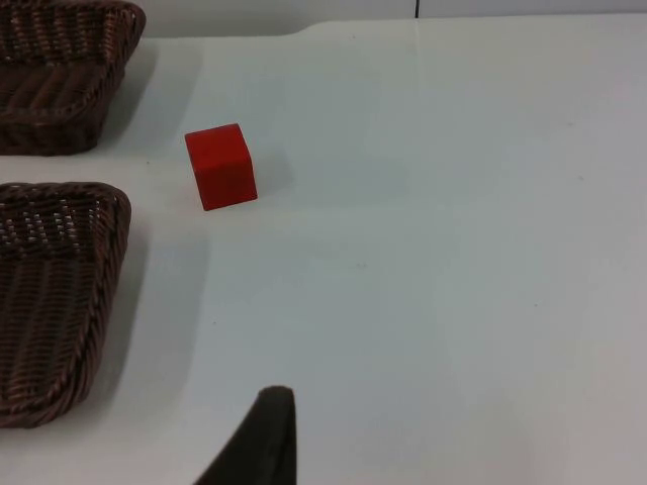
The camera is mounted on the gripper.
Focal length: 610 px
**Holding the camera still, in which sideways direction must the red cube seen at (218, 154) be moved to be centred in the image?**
Right

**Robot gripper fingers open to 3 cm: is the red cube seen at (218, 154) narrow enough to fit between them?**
No

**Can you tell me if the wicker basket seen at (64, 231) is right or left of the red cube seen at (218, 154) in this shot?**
Left

